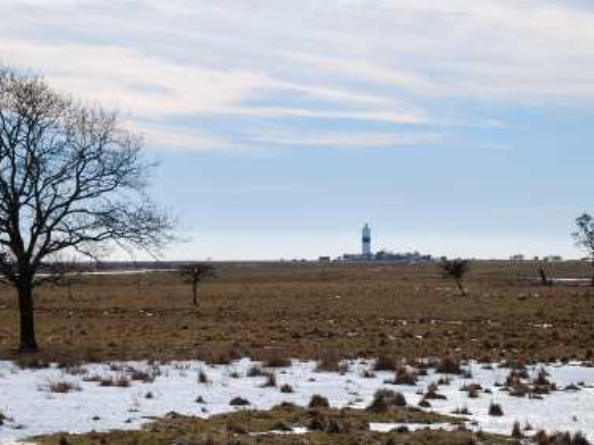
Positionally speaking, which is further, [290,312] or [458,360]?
[290,312]

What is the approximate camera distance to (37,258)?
26572 mm

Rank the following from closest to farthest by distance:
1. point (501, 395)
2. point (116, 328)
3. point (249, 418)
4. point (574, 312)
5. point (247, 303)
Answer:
point (249, 418) < point (501, 395) < point (116, 328) < point (574, 312) < point (247, 303)

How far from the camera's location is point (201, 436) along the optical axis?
1372 cm

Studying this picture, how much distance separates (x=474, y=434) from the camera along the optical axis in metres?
14.1

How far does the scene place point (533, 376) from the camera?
72.5 feet

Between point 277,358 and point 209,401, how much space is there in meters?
6.55

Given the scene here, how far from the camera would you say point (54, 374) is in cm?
2086

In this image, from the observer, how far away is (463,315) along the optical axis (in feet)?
147

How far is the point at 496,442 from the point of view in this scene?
44.2 ft

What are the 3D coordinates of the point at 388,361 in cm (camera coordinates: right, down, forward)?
(269, 407, 2380)

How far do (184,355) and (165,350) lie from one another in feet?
6.03

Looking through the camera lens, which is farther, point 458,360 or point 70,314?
point 70,314

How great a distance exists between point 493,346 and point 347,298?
109ft

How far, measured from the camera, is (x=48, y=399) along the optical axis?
16.8m

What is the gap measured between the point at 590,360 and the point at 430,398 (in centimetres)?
994

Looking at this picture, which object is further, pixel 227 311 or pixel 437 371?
pixel 227 311

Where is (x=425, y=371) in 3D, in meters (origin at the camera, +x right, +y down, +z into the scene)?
(3.56, 4.12, 22.55)

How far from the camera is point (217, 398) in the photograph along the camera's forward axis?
1803cm

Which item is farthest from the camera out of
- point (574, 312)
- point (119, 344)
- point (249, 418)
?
point (574, 312)

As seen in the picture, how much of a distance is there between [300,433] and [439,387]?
6689mm

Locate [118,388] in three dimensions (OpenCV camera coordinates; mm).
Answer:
(-4054, 3770, 18665)

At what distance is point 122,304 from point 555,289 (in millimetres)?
40830
